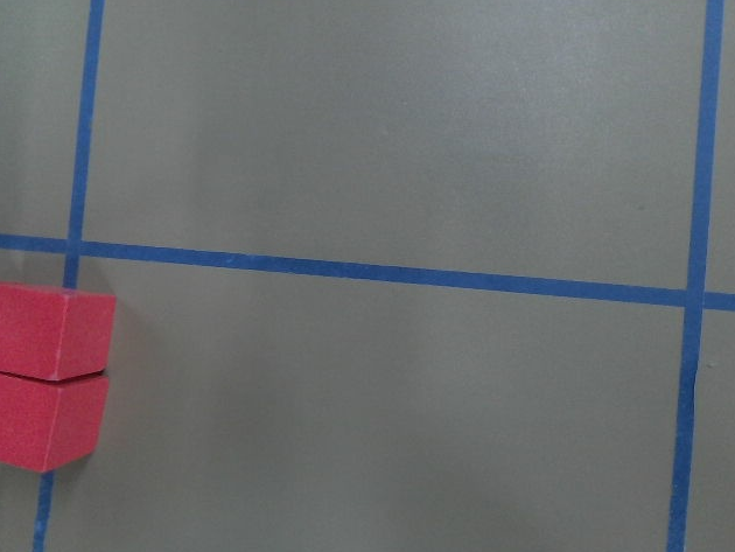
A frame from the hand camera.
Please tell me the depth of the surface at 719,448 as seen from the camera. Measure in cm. 31.4 cm
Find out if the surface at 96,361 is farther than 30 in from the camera no
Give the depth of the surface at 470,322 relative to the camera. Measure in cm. 33.3 cm
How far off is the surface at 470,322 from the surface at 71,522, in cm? 29.4 cm
